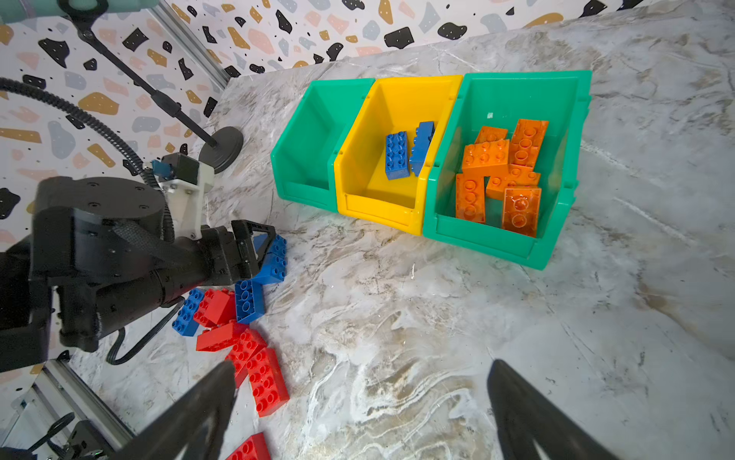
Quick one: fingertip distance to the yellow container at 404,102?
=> 0.355 m
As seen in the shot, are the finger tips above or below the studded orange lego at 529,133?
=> below
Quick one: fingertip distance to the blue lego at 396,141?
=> 0.336 m
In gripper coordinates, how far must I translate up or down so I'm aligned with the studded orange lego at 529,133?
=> up by 0.046 m
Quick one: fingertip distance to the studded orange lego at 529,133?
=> 0.333 m
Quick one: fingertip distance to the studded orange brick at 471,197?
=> 0.266 m
